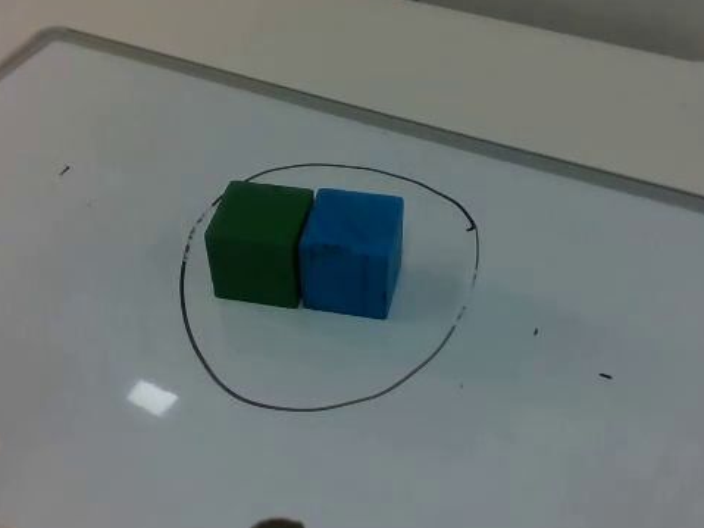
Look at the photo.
**For a two-finger grasp, how wide is the blue cube @ 353,233?
[A] 0.9 centimetres [B] 5.6 centimetres [C] 1.6 centimetres [D] 3.0 centimetres**
B

**Tell me if the green cube @ 252,234 is wider than 3.3 centimetres.
[A] No [B] Yes**
B

